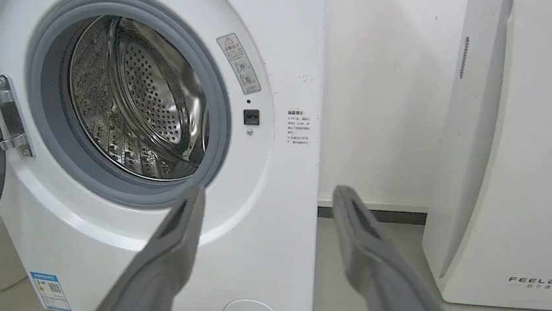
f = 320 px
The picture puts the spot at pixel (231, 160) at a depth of four hundred eighty-nine millimetres.
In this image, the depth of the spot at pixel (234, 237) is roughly five hundred twenty millimetres.
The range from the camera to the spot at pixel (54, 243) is five hundred ninety millimetres.
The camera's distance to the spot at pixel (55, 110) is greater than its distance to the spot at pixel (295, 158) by eighty-two millimetres.
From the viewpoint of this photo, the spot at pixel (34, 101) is five hundred two millimetres away.
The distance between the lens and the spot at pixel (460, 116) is six hundred sixty-four millimetres.
